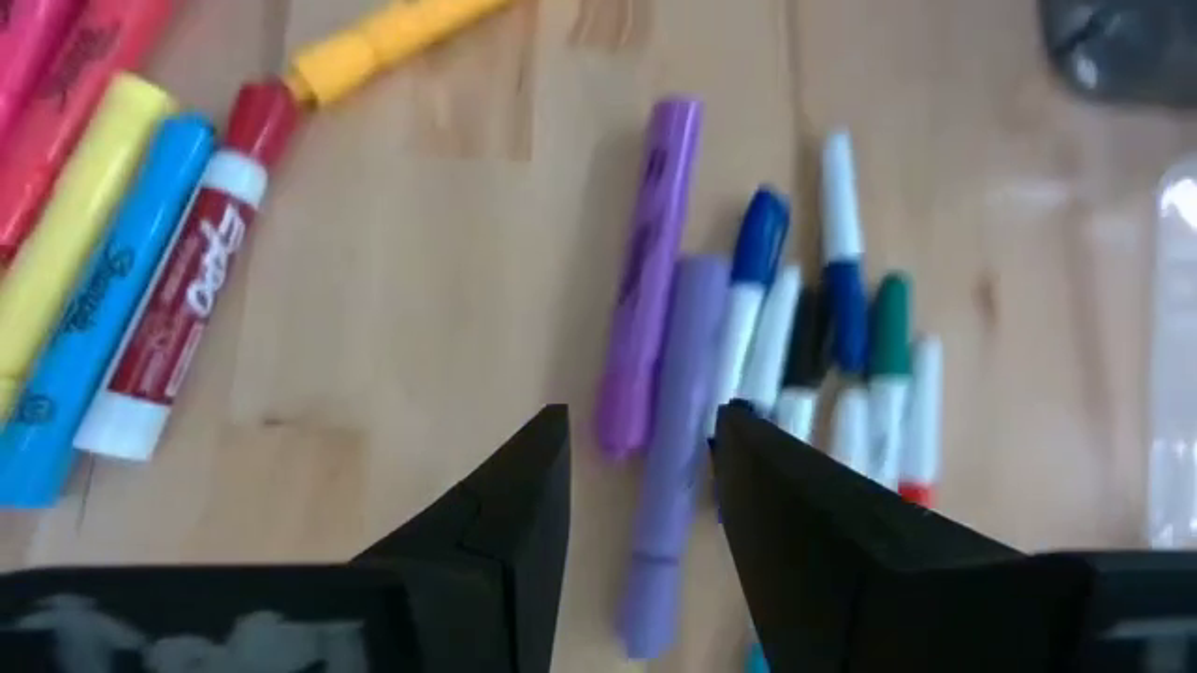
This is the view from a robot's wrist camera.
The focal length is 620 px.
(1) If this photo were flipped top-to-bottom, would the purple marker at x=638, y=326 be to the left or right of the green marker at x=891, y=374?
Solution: left
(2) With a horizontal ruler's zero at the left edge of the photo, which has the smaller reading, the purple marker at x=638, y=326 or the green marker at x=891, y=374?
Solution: the purple marker
